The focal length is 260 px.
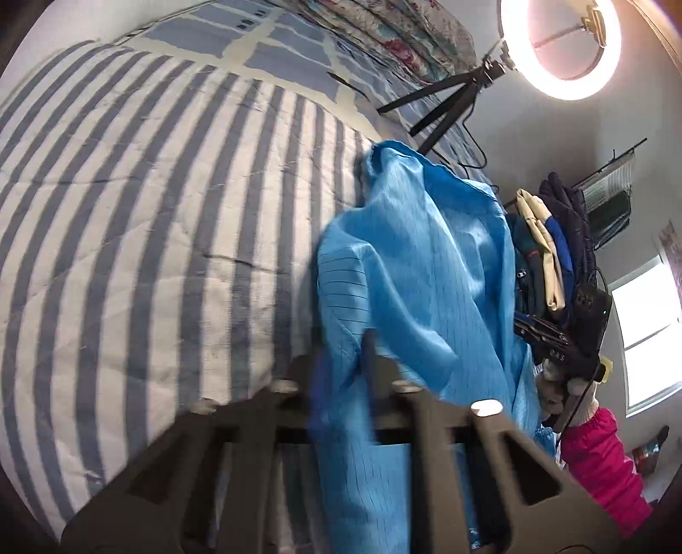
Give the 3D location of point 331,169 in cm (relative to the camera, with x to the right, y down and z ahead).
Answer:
(-0.8, -8.2, 20.0)

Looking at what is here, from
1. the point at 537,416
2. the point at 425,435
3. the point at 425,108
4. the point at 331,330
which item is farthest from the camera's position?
the point at 425,108

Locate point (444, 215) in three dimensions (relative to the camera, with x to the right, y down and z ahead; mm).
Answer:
(104, -57, 248)

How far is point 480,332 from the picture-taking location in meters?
0.189

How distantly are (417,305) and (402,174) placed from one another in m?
0.105

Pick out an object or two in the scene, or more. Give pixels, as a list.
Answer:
- striped bed (149, 222)

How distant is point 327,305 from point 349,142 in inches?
6.73

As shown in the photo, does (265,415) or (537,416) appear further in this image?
(537,416)

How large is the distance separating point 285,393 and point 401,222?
142 mm

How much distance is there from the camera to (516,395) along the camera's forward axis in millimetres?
230

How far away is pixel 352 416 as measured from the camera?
112 millimetres

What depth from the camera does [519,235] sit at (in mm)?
408

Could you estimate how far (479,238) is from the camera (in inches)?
10.11

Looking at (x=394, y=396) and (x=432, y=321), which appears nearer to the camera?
(x=394, y=396)

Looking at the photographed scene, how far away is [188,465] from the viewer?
4.6 centimetres

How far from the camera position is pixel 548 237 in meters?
0.363

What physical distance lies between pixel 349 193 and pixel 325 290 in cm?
9.5

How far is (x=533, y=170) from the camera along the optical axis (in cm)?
158.8
